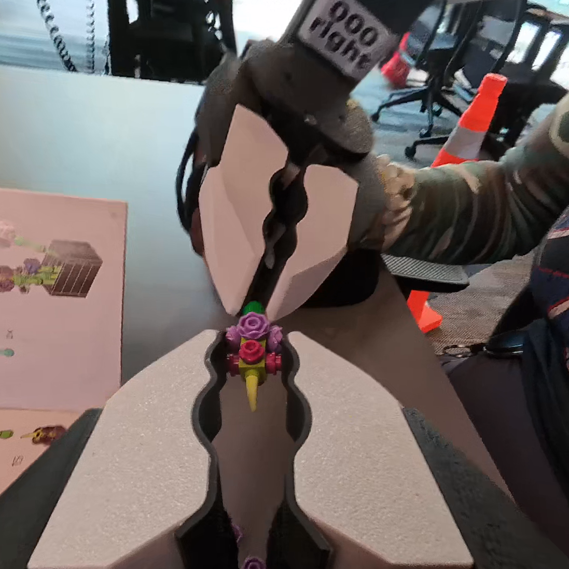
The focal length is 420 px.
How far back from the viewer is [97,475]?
0.069m

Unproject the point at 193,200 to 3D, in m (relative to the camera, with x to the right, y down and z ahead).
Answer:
(-0.042, -0.034, 0.196)

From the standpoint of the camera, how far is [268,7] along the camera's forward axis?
17.871ft

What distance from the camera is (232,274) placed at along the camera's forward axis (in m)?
0.148

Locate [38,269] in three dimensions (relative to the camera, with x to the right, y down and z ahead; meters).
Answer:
(-0.114, -0.005, 0.189)

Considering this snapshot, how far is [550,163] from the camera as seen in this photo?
37.4 centimetres

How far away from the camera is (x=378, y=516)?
6.4 cm

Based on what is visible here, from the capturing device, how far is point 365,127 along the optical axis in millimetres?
231

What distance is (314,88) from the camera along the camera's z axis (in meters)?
0.222

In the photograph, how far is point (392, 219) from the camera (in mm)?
336

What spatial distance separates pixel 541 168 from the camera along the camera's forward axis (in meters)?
0.382

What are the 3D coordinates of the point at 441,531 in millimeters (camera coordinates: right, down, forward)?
(25, 40, 62)
